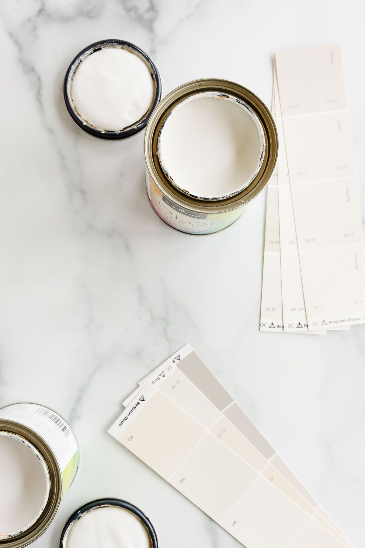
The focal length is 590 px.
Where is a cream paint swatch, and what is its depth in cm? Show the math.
Position in the image: (289, 237)
Edges: (273, 72), (295, 331)
Span in pixels = √((295 − 273)² + (331 − 72)²) = 260 px
Physical span ≈ 20.4 cm
Distance from the camera = focal length × physical span ÷ span in pixels = 590 × 20.4 ÷ 260 = 46.3 cm
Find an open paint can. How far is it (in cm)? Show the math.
Position in the image: (208, 154)
Edges: (182, 231), (232, 82)
Span in pixels = √((232 − 182)² + (231 − 82)²) = 157 px
Physical span ≈ 10.1 cm
Distance from the camera = focal length × physical span ÷ span in pixels = 590 × 10.1 ÷ 157 = 38.0 cm
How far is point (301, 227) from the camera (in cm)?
46.3
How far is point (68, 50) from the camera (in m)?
0.464
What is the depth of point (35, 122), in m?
0.465
